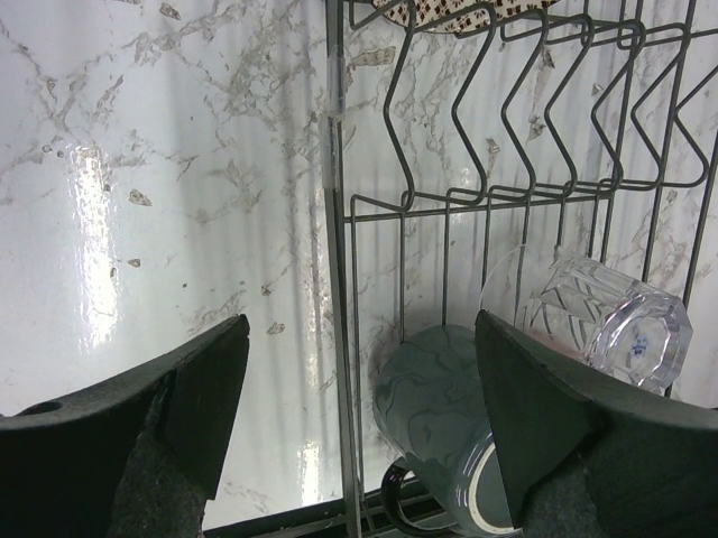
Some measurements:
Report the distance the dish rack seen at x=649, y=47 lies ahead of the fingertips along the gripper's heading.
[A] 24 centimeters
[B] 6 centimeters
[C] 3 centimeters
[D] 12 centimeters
A
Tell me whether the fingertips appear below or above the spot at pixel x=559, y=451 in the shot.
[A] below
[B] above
B
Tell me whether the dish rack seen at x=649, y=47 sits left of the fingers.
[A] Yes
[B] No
B
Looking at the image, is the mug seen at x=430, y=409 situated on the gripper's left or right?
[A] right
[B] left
A
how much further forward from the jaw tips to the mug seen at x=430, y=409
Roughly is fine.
1 centimeter
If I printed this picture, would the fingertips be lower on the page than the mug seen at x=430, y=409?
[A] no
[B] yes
A
